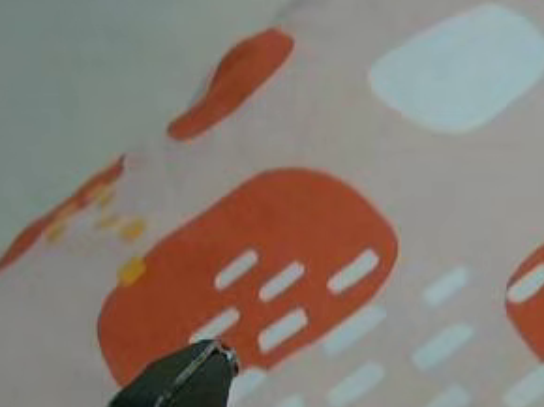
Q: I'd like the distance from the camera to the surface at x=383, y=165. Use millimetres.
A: 245mm.
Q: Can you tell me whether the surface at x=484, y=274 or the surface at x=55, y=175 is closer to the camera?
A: The surface at x=484, y=274.
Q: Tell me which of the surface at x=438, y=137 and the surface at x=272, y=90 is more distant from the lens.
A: The surface at x=272, y=90.
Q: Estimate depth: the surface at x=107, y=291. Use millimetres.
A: 260mm.
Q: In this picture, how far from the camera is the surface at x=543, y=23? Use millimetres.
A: 257mm.
